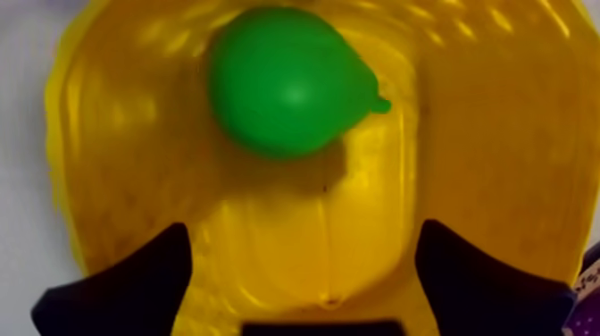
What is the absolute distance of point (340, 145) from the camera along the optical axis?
20.2 centimetres

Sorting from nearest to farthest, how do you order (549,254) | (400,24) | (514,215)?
(549,254), (514,215), (400,24)

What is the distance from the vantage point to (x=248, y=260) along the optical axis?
214 millimetres

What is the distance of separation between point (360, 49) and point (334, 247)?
123 mm

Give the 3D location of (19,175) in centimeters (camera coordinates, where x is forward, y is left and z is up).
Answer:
(19.2, 20.6, -0.4)

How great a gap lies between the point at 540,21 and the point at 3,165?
33.4 cm

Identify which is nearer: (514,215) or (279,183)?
(514,215)

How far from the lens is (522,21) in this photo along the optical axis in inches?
4.36

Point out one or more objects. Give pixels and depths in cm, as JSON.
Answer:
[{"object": "yellow basket", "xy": [500, 143], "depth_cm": 15.1}, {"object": "green pear", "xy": [287, 83], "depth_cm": 12.5}]

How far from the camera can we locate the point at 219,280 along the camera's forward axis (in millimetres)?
205

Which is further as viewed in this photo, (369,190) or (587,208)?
(369,190)

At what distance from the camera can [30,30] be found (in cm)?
16.8

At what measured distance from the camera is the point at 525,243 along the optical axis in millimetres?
140

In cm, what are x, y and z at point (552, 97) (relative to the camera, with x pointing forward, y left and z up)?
(11.8, -11.0, 3.1)

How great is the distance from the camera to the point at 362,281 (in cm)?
22.7

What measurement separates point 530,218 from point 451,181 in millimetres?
61

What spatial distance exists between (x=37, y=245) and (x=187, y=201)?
15.2cm

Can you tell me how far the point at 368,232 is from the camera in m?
0.22
